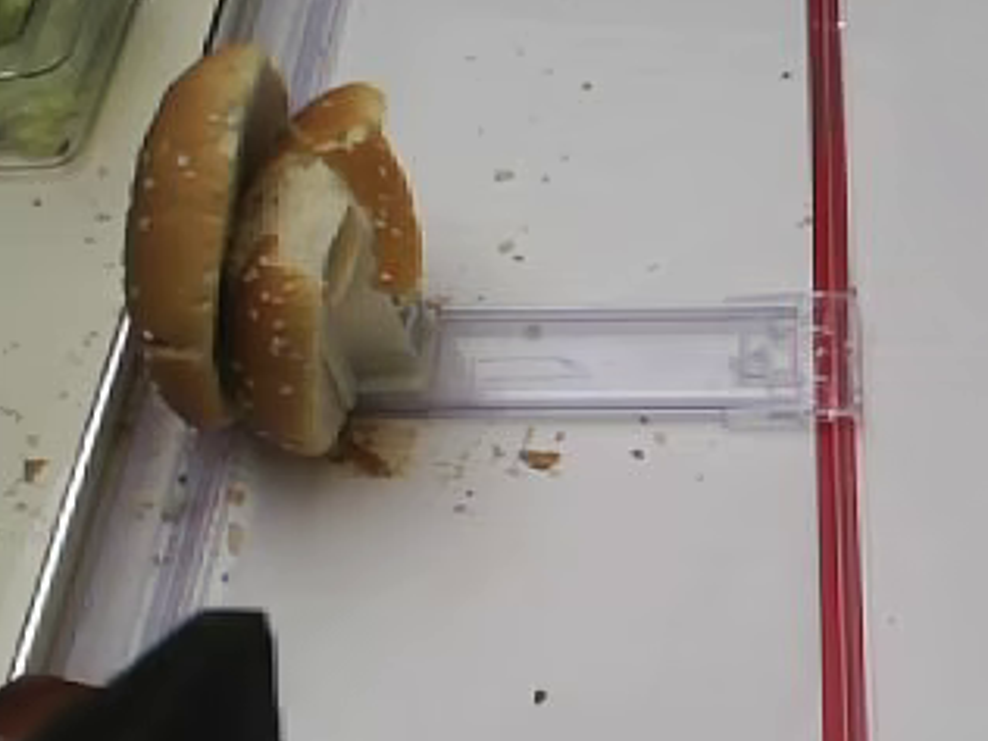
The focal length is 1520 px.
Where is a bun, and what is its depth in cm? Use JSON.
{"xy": [223, 114], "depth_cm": 33.9}
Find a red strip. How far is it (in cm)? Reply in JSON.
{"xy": [842, 592], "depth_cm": 36.7}
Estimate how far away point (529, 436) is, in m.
0.399
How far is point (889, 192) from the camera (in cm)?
44.2
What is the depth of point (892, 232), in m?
0.433
